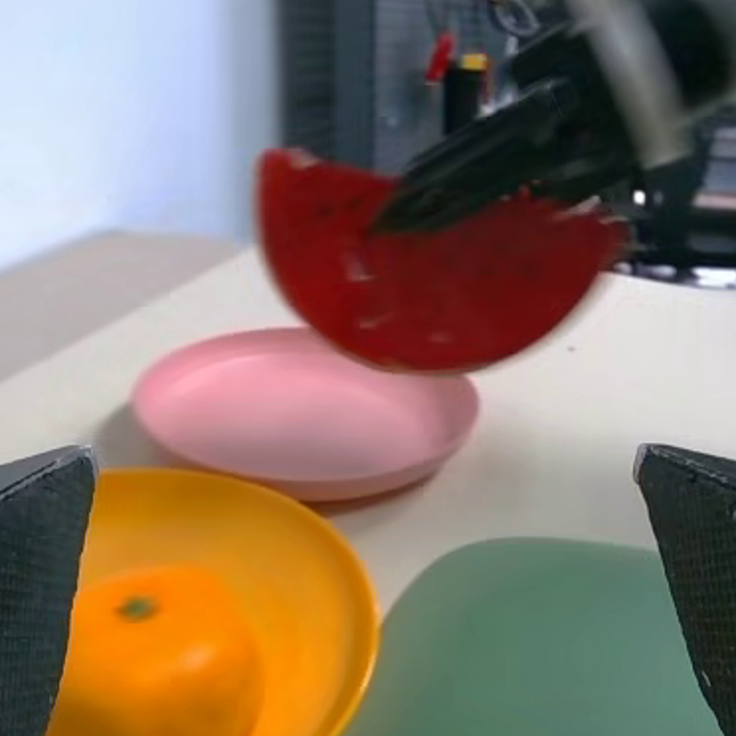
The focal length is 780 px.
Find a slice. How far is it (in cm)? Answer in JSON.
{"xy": [458, 297], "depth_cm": 31.5}
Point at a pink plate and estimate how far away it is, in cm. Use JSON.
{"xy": [268, 406], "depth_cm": 46.0}
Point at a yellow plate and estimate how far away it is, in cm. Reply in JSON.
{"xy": [303, 588], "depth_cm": 30.6}
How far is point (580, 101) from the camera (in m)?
0.266
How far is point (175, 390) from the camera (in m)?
0.463
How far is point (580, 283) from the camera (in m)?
0.306
